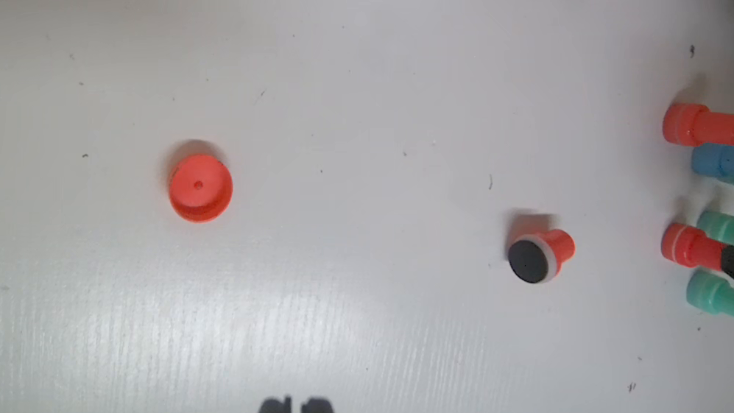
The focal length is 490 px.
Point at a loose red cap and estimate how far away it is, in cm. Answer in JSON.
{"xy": [199, 187], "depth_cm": 20.6}
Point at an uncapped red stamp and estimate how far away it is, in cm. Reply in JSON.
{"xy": [540, 255], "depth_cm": 26.8}
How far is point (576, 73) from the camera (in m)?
0.29
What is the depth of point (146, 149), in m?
0.20
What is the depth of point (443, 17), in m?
0.24
